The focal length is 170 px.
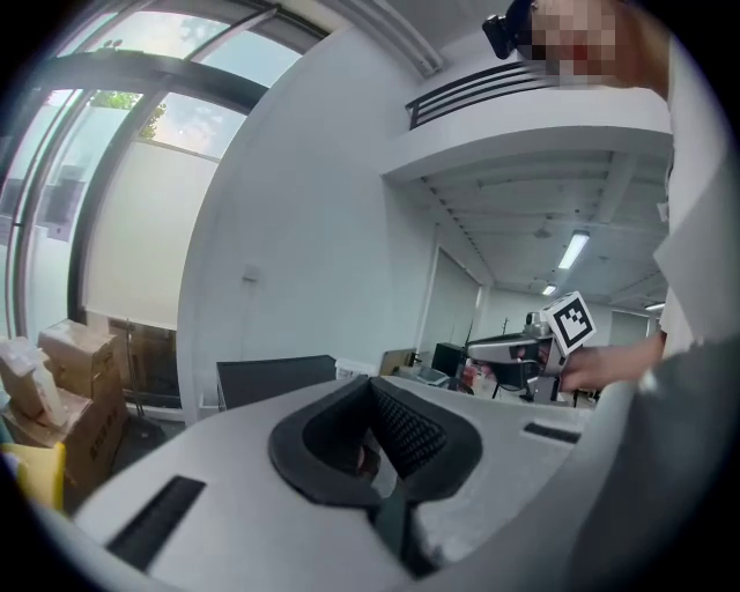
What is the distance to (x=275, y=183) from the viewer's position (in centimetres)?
91.5

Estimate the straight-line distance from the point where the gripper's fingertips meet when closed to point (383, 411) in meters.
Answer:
0.027

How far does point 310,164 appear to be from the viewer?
1.035 meters

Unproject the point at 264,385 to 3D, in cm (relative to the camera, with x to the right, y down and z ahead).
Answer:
(-37.4, 34.5, 53.7)

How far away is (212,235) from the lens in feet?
2.415

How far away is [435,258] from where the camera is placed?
7.479ft

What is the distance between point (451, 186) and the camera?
1739 mm

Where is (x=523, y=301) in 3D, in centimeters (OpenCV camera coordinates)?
(466.1, 28.9, 414.5)

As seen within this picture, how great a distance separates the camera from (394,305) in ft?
6.022

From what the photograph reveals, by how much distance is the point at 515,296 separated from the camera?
434.3cm

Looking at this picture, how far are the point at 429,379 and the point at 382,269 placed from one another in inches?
57.06

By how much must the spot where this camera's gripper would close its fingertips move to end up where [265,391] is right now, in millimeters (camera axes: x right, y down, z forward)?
(-359, 294, 395)

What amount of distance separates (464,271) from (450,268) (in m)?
0.864

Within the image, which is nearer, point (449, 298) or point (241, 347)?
point (241, 347)

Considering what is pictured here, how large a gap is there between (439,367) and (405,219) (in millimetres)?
2161

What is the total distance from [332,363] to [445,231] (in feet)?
8.267

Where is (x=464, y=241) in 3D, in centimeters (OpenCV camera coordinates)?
(177.1, -91.8, 284.8)

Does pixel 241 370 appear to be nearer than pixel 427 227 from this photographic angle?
Yes

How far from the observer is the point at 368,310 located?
158.2 cm

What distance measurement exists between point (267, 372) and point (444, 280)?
2925mm

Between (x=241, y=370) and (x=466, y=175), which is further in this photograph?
(x=466, y=175)

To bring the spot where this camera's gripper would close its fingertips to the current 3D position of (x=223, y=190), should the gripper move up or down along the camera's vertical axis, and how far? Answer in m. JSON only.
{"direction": "up", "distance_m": 0.621}

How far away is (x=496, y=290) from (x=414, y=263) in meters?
4.514

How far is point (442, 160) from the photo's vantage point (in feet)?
3.647

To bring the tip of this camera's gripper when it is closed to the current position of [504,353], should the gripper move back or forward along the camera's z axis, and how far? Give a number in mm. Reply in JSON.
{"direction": "forward", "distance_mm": 90}

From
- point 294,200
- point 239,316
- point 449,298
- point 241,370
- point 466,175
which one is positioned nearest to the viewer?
point 241,370

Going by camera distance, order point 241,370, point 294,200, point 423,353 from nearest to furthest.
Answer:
point 241,370, point 294,200, point 423,353
